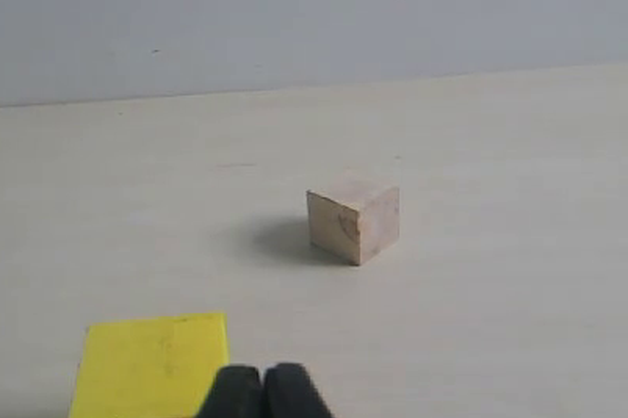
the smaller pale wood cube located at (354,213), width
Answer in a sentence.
The true width of the smaller pale wood cube located at (354,213) is 2.1 inches.
